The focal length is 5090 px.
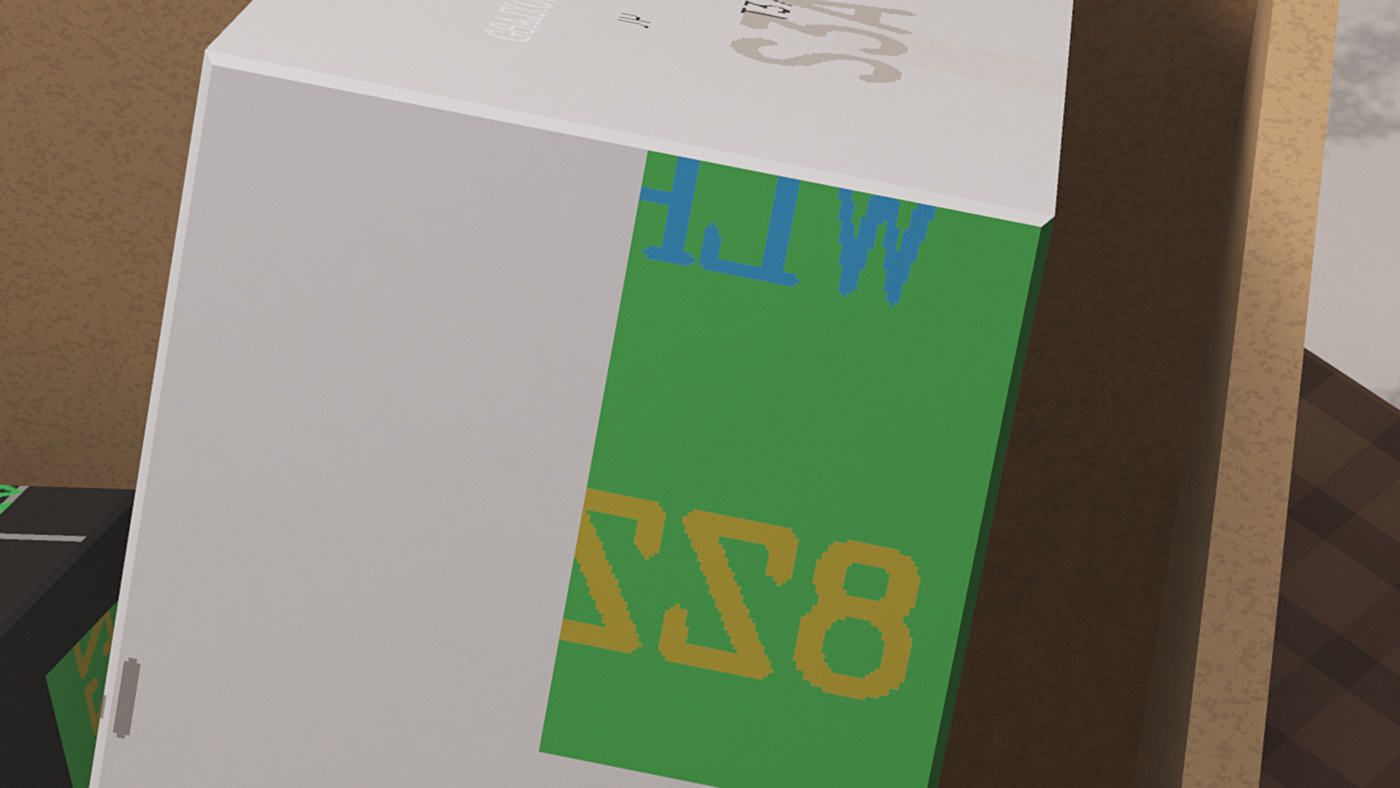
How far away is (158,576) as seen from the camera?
1.254 feet

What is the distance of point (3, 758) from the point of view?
1.888 ft

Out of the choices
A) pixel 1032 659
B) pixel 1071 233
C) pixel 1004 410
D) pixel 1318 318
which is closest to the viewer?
pixel 1004 410

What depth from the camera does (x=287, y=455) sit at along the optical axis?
379 mm

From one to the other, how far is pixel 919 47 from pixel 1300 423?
0.333 meters

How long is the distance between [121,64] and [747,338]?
0.727ft

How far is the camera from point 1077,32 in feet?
1.824

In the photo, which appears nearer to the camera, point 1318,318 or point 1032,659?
point 1032,659

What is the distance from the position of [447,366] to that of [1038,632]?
10.17 inches

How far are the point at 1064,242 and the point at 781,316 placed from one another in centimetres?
20.9

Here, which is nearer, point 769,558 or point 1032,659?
point 769,558

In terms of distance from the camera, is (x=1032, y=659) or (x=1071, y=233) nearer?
(x=1071, y=233)

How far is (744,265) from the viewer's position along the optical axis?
37.2cm

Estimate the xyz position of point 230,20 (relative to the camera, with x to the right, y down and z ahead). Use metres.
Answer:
(-0.053, -0.042, 0.574)

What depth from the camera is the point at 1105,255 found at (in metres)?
0.579

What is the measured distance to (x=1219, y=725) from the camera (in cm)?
41.4

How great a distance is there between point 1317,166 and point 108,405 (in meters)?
0.208

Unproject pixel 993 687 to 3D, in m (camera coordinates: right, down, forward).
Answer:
(0.037, 0.037, 0.634)

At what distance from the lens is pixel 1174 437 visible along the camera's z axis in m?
0.598

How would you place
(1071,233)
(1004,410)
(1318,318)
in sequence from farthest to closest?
(1318,318)
(1071,233)
(1004,410)

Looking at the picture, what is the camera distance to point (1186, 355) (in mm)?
588

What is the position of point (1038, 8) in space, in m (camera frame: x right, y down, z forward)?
(0.030, -0.034, 0.449)
